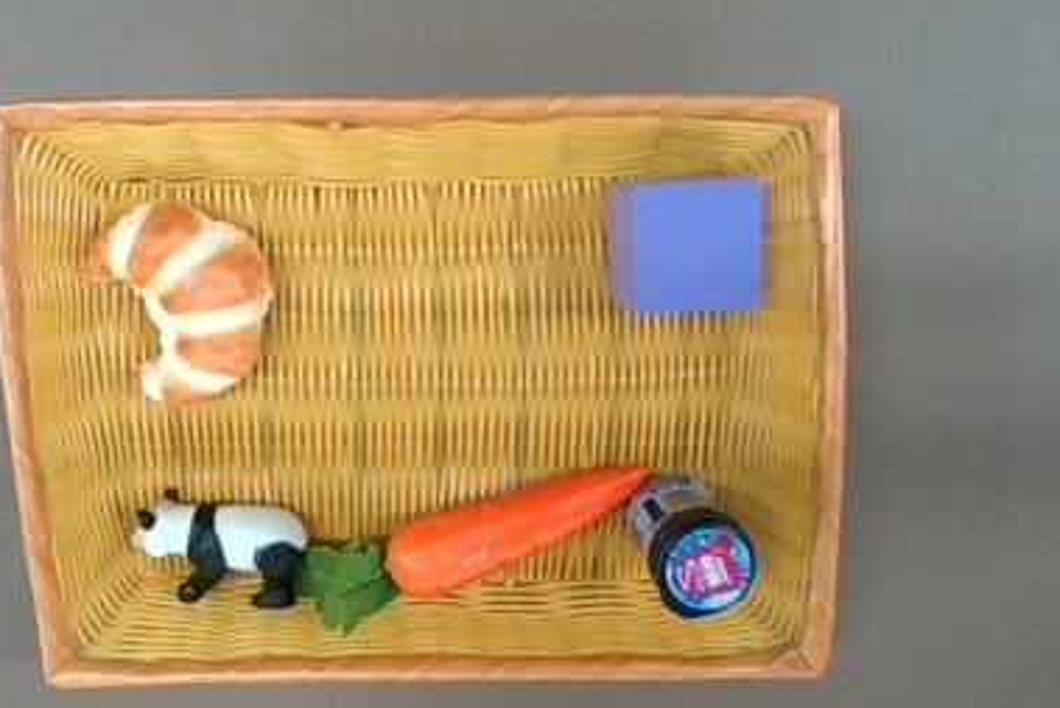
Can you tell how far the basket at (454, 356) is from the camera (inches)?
22.6 in
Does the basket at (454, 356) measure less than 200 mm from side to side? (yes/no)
no
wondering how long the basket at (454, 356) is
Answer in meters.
0.398 m
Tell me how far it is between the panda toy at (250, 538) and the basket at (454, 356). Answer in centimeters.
14.2 cm
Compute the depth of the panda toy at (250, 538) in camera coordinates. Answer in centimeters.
55.9 cm
